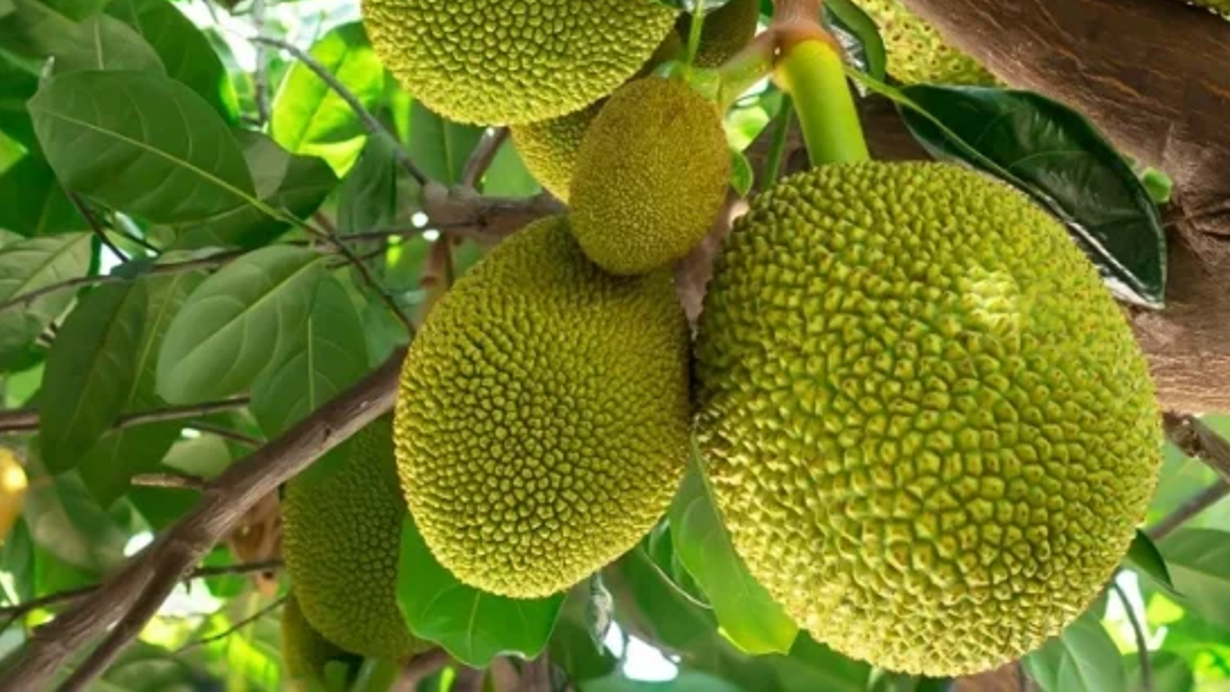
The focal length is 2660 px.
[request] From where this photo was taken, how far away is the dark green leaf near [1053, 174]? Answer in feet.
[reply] 4.7 ft
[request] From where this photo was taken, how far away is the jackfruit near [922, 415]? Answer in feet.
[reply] 4.1 ft
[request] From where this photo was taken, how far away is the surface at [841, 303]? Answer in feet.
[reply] 4.3 ft
